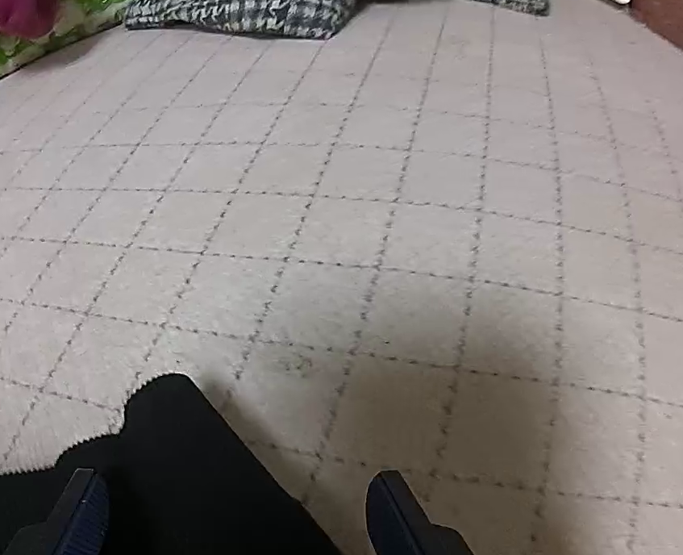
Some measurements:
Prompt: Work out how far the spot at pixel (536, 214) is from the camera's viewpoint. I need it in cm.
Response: 17.1 centimetres

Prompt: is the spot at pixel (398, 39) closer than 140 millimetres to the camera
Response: no

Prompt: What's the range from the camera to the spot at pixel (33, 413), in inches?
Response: 5.0 inches

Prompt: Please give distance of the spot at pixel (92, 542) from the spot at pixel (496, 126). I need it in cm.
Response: 21.2 centimetres

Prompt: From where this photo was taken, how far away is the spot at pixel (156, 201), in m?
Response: 0.185 metres

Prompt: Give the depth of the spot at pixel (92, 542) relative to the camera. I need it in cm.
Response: 8.4 centimetres

